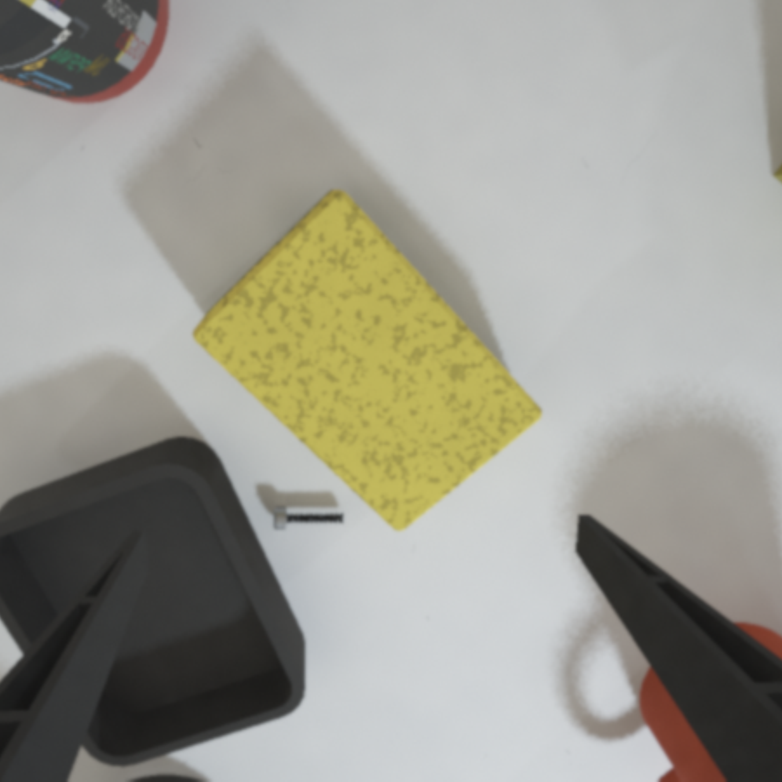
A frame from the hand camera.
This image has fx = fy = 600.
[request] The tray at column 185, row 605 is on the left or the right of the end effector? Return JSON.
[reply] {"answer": "left"}
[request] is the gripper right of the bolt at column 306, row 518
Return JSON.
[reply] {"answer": true}
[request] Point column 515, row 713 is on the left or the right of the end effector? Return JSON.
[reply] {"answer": "right"}
